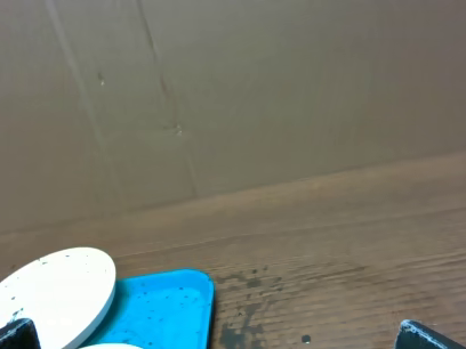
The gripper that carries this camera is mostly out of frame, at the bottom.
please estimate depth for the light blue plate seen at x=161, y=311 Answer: Approximately 394 mm.
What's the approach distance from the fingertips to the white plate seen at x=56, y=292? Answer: Approximately 301 mm.
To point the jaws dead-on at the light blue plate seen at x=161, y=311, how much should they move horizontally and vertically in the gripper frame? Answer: Left 58 mm / down 197 mm.
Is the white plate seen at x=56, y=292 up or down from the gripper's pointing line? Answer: Down.
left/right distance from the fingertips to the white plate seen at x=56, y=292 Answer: Left 200 mm.
